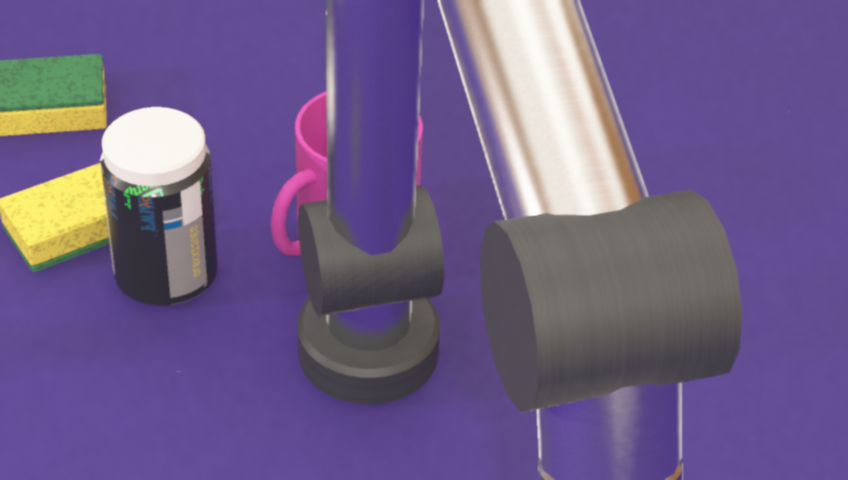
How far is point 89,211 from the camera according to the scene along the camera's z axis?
1.281 metres

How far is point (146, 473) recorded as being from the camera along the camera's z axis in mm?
1145

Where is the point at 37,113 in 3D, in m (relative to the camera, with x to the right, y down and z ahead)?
(-0.301, -0.098, 1.373)

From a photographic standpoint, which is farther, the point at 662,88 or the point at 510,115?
the point at 662,88

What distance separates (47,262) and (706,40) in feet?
1.945

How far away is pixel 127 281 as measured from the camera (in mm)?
1242

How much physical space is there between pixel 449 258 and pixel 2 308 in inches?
12.72

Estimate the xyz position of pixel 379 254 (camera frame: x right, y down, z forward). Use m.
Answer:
(-0.028, 0.009, 1.122)

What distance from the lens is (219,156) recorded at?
137.6 cm

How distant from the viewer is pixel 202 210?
3.970 ft

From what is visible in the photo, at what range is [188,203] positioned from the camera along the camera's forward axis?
1.193m

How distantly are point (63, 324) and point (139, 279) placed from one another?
6.3 cm

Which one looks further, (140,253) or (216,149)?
(216,149)

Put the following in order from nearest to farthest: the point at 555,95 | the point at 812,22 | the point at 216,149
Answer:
the point at 555,95 < the point at 216,149 < the point at 812,22

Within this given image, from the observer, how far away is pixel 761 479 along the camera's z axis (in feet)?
3.800

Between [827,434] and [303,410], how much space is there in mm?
353

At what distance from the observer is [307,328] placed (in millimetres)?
1196
